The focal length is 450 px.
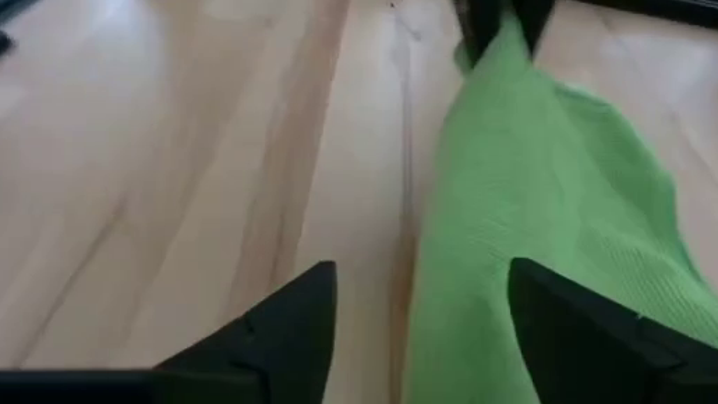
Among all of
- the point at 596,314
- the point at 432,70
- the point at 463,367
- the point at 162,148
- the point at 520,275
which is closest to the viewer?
the point at 596,314

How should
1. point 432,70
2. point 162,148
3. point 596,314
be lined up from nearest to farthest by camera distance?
point 596,314 < point 162,148 < point 432,70

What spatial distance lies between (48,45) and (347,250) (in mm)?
202

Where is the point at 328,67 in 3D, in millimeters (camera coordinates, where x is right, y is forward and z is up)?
(-18, 273, 81)

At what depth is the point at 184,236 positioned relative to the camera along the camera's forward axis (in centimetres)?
17.3

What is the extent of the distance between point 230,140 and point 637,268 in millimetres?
186

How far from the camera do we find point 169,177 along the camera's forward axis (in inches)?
7.59

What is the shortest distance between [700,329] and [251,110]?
0.215 m

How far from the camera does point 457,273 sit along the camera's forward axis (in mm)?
144

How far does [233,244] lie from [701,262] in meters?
0.212

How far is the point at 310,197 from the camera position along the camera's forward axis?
0.644ft

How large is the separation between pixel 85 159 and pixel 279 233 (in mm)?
89

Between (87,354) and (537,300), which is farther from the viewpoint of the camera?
(87,354)

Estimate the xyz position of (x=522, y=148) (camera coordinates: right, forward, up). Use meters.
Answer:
(0.059, 0.159, 0.019)

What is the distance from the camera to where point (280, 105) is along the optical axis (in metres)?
0.240

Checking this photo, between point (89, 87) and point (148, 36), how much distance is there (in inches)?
2.24

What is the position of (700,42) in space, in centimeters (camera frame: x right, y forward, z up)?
(32.6, 41.1, 15.2)

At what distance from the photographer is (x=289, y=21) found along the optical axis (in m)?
0.307

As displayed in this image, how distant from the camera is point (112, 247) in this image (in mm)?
165

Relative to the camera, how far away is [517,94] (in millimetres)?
162

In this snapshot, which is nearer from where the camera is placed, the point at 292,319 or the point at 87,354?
the point at 292,319

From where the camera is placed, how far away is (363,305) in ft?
0.536
